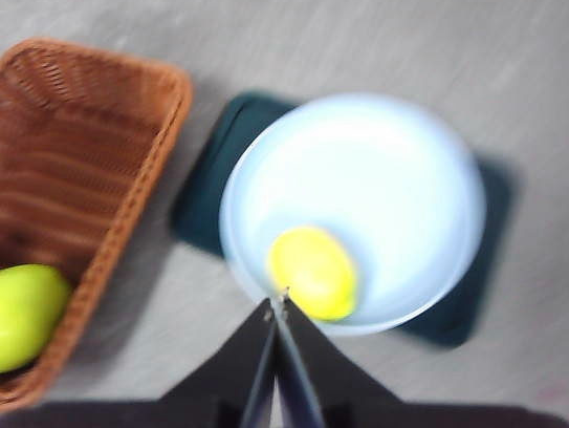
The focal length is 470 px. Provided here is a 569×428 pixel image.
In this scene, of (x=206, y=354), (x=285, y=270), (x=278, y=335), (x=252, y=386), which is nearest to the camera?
(x=252, y=386)

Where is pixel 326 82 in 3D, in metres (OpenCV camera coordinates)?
(0.039, -0.123, 0.445)

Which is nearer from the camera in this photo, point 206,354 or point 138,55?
point 206,354

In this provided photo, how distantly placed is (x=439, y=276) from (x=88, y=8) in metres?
0.456

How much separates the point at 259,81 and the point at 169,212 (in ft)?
0.502

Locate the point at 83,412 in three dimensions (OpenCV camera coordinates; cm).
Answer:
(-2.4, 2.3, 5.5)

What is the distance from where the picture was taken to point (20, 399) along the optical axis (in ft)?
1.030

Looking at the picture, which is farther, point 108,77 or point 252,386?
point 108,77

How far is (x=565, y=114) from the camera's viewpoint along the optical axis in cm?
40.5

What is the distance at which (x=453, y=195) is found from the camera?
37.0cm

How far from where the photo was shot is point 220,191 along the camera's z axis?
41.4 cm

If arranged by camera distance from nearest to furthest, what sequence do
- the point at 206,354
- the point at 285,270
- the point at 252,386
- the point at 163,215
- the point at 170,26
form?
the point at 252,386 < the point at 285,270 < the point at 206,354 < the point at 163,215 < the point at 170,26

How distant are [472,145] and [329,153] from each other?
12.0 cm

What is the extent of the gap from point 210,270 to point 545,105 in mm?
318

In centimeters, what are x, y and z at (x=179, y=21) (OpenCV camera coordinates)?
(-10.9, -20.0, 49.4)

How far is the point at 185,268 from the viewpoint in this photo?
39.7 cm

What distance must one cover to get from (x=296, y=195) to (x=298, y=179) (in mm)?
14

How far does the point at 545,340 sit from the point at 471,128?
0.180m

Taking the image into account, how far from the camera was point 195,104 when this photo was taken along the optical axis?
454mm

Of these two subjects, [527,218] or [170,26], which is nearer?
[527,218]

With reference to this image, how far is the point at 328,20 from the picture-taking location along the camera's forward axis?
18.56 inches

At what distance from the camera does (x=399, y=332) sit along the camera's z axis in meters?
0.358

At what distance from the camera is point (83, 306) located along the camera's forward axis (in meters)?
0.331
